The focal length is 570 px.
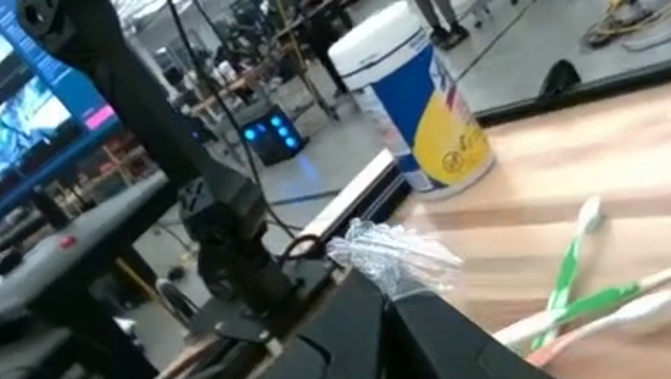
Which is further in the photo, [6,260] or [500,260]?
[6,260]

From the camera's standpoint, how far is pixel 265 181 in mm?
5229

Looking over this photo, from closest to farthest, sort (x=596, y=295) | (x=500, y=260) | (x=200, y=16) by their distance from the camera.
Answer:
1. (x=596, y=295)
2. (x=500, y=260)
3. (x=200, y=16)

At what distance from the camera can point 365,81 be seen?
0.625 meters

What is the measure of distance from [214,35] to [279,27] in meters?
0.640

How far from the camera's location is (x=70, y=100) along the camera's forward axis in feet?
3.371

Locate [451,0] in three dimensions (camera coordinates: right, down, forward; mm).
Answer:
(1152, -1881, 5689)

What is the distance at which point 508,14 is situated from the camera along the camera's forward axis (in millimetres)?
5246

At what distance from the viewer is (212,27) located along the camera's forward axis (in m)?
5.382

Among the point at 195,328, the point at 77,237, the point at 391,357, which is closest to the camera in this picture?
the point at 391,357

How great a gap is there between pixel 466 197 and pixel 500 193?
45 millimetres

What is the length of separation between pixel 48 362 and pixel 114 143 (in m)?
0.404

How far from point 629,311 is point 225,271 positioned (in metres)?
0.391

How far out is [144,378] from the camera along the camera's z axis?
98.9cm

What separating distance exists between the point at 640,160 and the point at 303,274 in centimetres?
36.3

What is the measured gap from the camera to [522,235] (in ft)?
1.690

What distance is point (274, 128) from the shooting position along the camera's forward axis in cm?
553.0

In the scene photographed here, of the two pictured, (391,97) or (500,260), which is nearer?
(500,260)

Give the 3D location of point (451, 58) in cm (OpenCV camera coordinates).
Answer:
(102.3, -115.8, 506.0)

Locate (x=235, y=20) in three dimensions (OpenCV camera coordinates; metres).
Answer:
(-0.950, -1.604, 5.369)

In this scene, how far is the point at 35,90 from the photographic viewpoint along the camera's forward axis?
102.4 cm

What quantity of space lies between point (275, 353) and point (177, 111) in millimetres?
268
